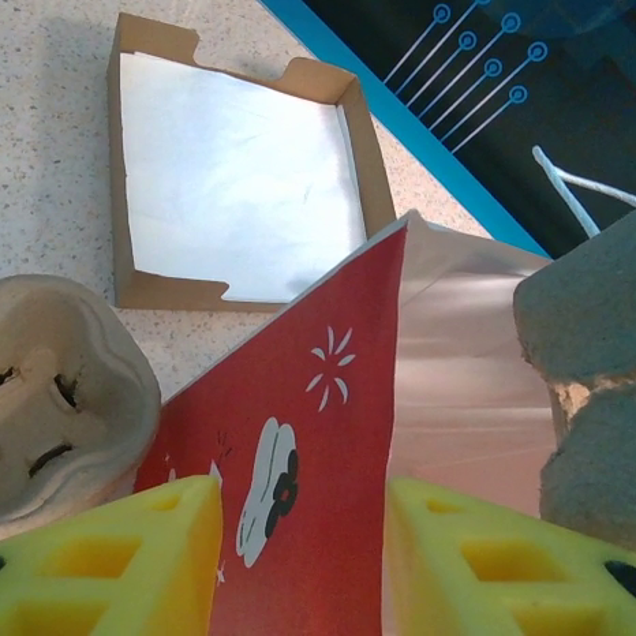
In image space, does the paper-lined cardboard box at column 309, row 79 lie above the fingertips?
Yes
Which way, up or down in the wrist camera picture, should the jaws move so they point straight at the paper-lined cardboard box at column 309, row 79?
Up
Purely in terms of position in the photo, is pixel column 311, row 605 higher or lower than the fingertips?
Lower
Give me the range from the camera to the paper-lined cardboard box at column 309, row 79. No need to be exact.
About 466 millimeters
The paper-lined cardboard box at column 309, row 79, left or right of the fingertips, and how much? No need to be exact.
3 millimeters to the right
